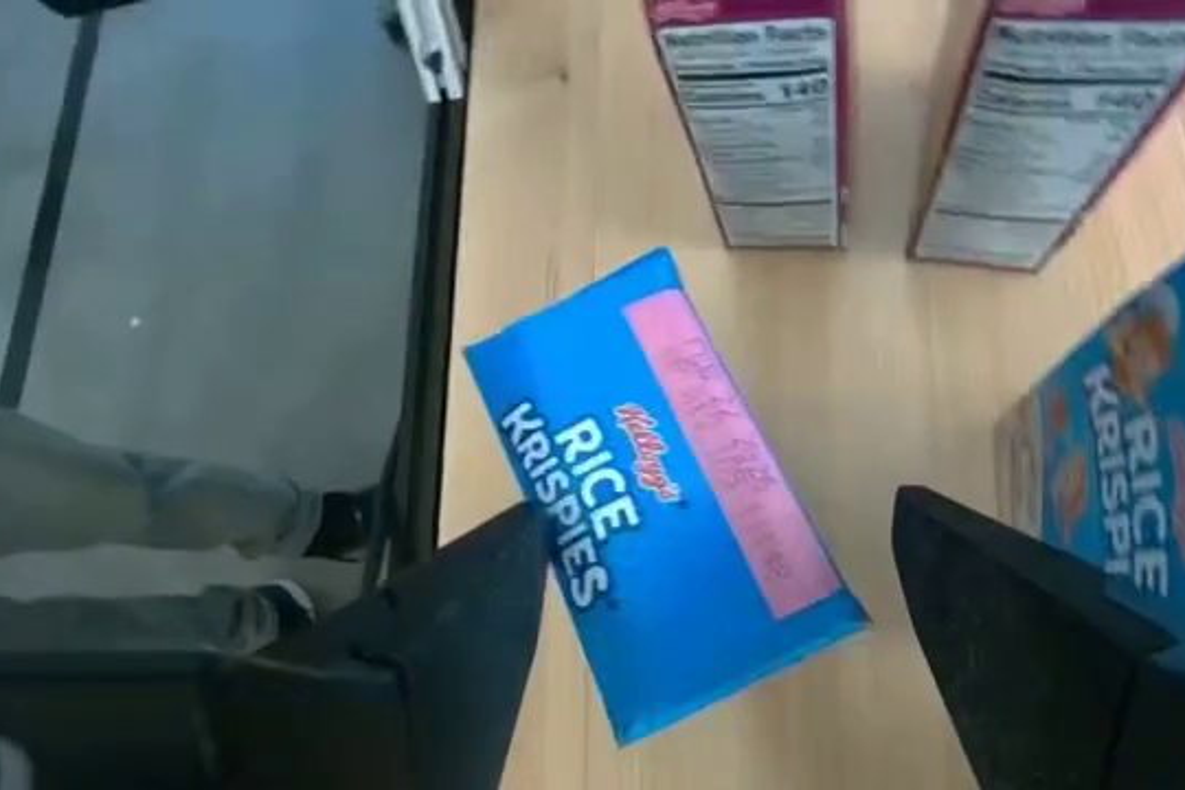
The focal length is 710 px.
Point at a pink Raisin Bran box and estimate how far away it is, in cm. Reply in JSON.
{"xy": [753, 53], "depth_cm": 15.1}
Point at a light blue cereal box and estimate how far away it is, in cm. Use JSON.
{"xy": [1172, 448], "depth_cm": 11.0}
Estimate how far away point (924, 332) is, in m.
0.234
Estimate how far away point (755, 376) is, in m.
0.244
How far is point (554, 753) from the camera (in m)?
0.267
